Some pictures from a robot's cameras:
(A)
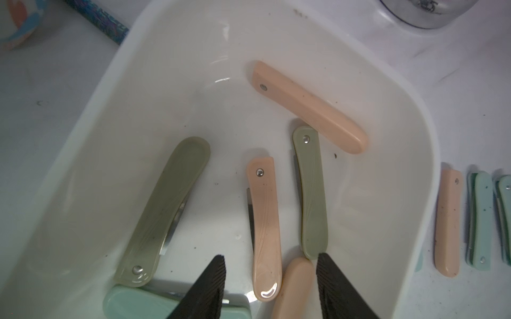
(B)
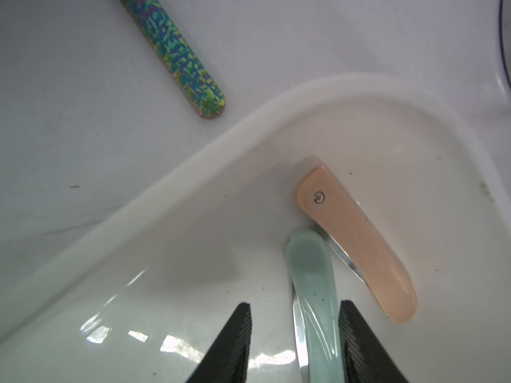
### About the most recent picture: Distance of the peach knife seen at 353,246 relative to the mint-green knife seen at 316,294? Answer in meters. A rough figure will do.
0.03

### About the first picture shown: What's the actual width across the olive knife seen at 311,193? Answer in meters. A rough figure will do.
0.02

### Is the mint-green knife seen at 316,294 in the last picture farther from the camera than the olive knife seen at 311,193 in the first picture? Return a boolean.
False

